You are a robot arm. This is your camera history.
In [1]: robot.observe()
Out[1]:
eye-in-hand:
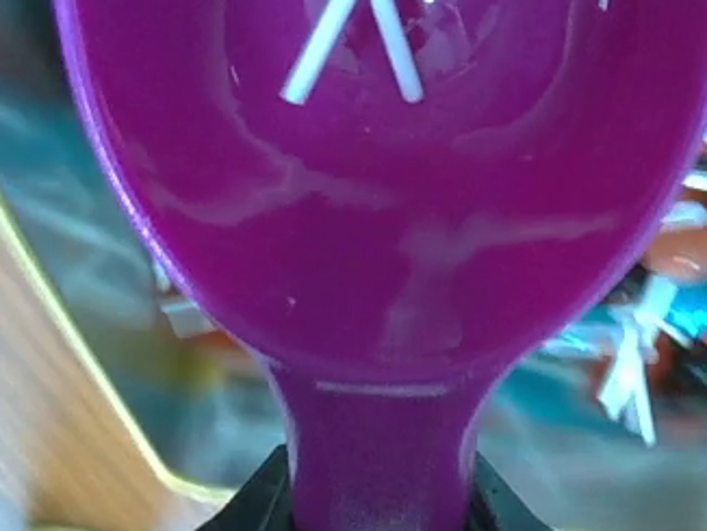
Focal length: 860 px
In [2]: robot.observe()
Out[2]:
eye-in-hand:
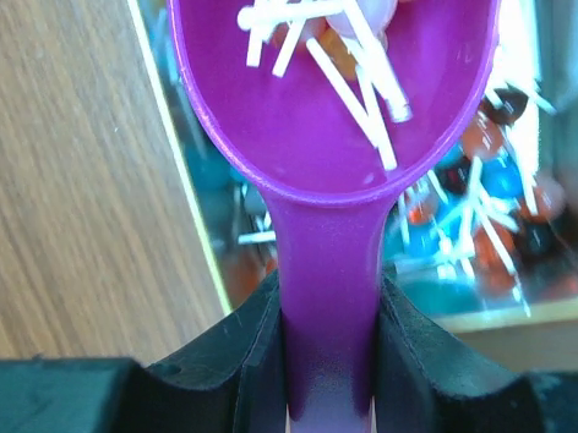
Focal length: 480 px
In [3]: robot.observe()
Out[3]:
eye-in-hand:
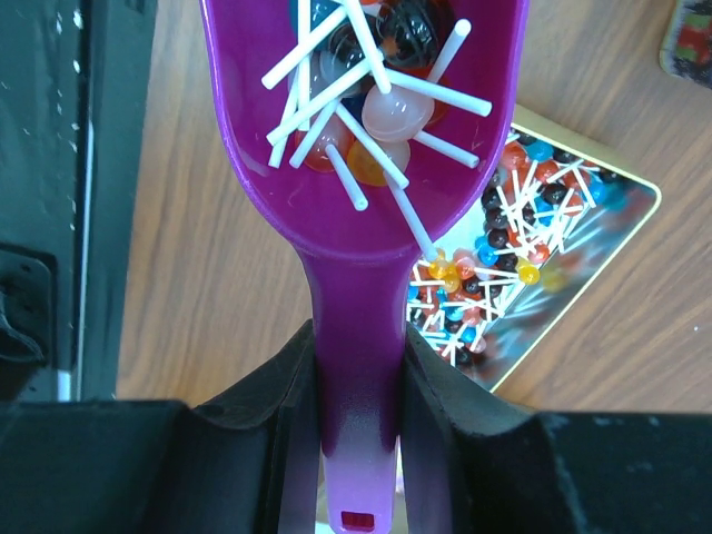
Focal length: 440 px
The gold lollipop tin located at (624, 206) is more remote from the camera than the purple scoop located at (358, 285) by 6 inches.
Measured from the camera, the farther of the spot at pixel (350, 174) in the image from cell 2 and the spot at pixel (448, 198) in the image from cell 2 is the spot at pixel (448, 198) in the image from cell 2.
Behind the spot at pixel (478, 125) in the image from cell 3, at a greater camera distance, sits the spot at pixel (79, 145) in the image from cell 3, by 7 inches.
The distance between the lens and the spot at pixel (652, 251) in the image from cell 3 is 12 inches.
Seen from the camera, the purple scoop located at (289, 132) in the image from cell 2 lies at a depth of 4 inches.
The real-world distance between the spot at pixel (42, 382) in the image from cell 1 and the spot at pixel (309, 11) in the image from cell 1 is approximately 8 inches.
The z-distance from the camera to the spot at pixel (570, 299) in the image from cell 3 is 11 inches.
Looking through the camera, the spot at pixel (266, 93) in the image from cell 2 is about 4 inches away.
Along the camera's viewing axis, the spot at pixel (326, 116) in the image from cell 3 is 4 inches out.
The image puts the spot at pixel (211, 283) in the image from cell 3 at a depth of 13 inches.
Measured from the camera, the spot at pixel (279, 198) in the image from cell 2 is 4 inches away.
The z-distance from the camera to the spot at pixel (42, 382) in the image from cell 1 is 10 inches.
